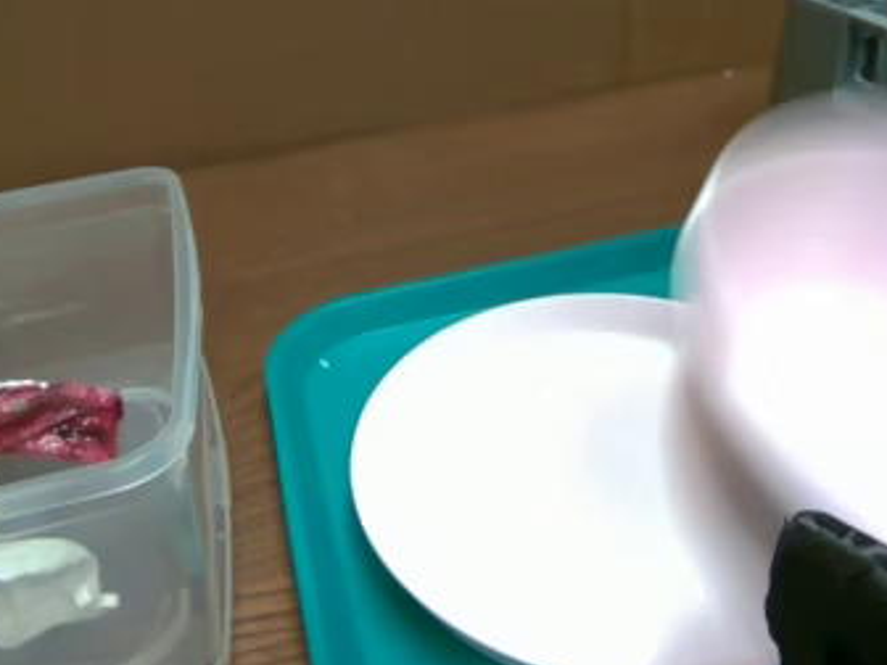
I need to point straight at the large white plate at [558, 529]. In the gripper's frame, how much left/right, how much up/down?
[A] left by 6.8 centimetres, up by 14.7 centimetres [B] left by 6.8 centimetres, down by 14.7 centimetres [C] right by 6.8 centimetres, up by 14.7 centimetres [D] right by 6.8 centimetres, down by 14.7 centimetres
D
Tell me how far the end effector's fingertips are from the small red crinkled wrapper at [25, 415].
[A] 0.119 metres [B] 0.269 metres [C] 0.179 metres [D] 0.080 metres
B
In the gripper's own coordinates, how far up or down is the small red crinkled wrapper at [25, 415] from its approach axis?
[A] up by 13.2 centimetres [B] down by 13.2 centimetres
B
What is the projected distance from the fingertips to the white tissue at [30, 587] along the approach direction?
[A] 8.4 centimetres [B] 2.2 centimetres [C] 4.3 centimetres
A
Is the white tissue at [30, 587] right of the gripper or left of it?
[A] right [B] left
B
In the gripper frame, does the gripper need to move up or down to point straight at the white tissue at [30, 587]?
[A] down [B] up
A
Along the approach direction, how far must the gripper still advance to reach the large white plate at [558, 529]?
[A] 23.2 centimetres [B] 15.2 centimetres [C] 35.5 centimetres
B
